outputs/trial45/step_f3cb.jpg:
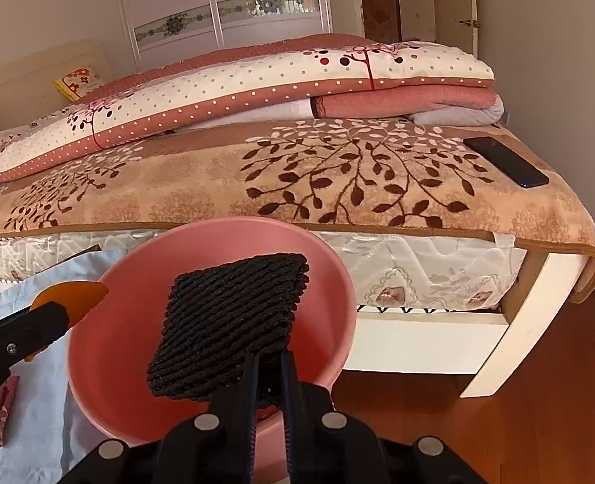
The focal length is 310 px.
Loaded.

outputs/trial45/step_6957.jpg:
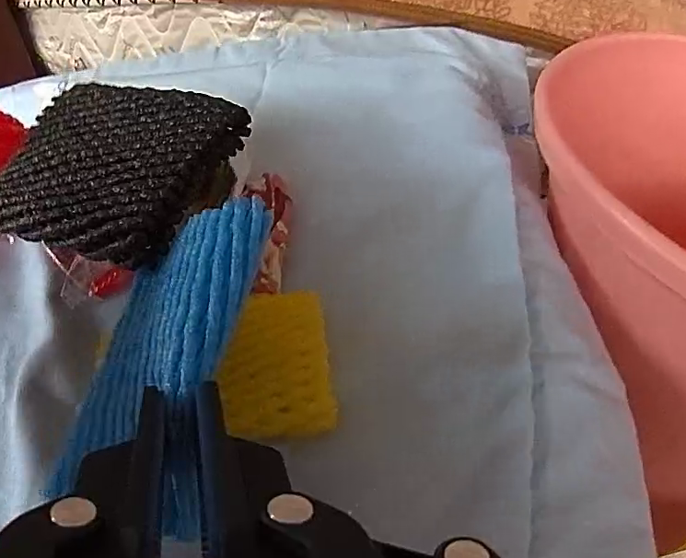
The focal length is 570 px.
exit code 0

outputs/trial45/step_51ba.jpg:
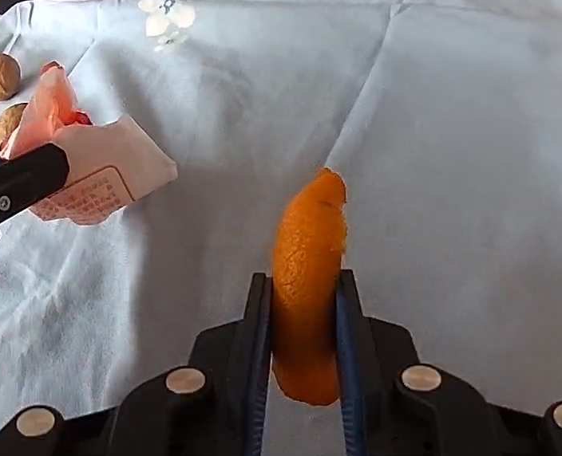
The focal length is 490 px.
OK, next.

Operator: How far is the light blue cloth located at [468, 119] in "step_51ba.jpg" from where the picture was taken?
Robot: Approximately 20.7 cm.
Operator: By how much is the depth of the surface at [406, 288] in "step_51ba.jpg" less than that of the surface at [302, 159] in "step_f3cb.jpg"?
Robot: 25.8 cm.
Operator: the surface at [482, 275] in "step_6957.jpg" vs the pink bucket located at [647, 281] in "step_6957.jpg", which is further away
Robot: The surface at [482, 275] in "step_6957.jpg".
